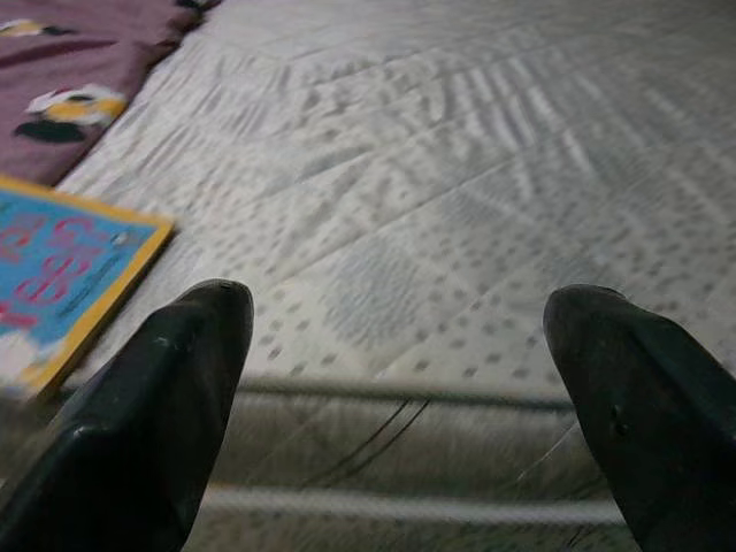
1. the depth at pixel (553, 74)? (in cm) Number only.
63.7
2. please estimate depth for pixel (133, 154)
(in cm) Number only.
46.0
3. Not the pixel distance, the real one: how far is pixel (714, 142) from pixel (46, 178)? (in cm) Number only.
65.4
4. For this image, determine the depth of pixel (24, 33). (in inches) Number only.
26.5
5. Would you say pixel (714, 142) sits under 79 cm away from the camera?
Yes
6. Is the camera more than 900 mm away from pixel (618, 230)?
No
